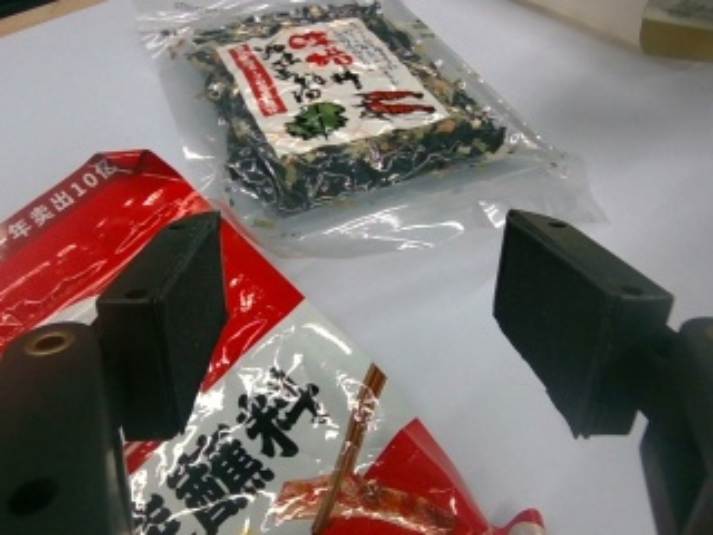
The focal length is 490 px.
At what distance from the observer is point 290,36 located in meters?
0.305

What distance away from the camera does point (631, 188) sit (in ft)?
0.834

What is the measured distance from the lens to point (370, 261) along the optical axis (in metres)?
0.218

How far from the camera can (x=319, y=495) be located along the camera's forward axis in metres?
0.145

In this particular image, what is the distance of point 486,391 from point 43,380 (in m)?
0.155

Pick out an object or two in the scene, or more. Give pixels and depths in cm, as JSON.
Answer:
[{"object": "red packet", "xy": [286, 446], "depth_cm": 15.4}]

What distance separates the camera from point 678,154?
27.2 centimetres

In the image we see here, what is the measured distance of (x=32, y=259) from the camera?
0.567 ft

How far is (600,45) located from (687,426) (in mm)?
349

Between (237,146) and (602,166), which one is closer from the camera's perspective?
(237,146)

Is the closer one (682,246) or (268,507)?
(268,507)

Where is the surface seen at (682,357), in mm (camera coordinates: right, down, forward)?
(47, 13, 72)

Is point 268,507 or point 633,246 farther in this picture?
point 633,246

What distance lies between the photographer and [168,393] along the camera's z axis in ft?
0.252

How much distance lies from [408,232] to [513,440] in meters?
0.098

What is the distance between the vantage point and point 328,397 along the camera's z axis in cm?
16.3

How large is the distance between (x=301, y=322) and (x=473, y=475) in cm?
7.9

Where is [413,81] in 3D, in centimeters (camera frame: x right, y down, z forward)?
(3.2, -10.8, 28.2)
